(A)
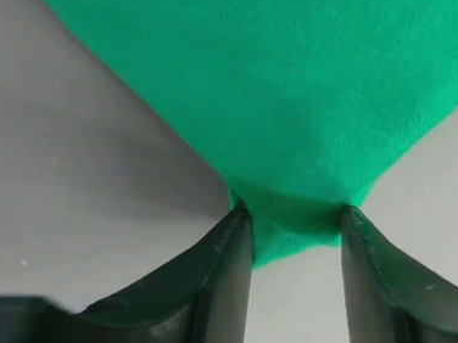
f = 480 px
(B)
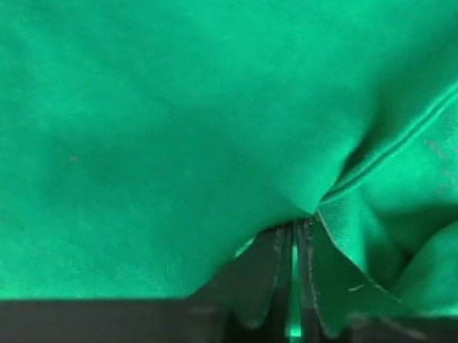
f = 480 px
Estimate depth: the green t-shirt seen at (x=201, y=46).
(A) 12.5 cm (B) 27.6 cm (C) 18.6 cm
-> (A)
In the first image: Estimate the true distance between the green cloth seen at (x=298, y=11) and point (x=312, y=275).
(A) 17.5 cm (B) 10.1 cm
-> (B)
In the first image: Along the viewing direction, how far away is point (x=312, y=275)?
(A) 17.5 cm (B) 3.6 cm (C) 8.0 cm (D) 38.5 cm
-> (A)
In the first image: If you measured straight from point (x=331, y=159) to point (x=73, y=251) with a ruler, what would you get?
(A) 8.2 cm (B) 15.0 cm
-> (A)
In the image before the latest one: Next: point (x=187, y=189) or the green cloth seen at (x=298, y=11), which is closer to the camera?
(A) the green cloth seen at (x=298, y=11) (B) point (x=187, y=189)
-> (A)
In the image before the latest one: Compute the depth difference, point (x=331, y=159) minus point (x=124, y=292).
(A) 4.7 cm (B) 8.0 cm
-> (A)
